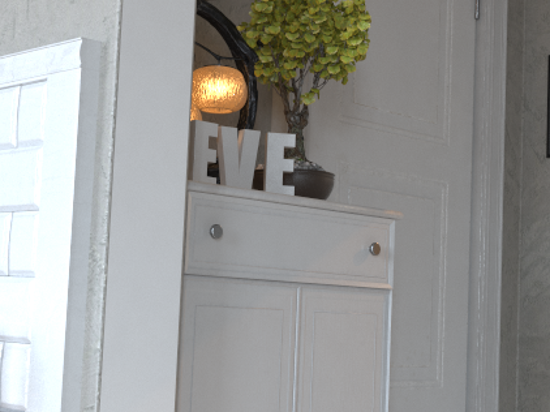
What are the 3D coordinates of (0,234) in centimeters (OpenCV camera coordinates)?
(-51, 5, 214)

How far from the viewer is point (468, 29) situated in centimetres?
352

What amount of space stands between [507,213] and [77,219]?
1987mm

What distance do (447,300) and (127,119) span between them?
1.63 meters

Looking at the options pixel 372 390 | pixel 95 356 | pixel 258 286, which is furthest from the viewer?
pixel 372 390

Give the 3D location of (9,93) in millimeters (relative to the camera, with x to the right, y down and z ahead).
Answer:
(-501, -213, 2167)

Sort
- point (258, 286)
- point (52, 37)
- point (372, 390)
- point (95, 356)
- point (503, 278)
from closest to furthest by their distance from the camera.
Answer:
point (95, 356) → point (52, 37) → point (258, 286) → point (372, 390) → point (503, 278)

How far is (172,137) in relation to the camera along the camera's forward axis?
2.10 meters

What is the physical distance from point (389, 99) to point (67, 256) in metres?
1.47

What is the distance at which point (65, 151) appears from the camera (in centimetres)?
202

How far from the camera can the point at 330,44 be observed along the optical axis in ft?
8.61

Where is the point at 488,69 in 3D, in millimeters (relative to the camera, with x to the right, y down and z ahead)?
(649, -415, 3528)

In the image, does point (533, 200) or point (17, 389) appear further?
point (533, 200)

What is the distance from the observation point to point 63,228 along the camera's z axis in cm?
200

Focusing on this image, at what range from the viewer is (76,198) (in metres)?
2.00

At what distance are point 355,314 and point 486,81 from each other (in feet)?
4.22

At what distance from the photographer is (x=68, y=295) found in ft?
6.48

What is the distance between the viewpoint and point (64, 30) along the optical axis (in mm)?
2133

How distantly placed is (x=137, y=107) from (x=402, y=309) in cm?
142

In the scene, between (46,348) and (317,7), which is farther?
(317,7)

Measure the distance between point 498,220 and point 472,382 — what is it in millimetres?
495

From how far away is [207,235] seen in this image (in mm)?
2199

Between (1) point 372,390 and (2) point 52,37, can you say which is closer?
(2) point 52,37
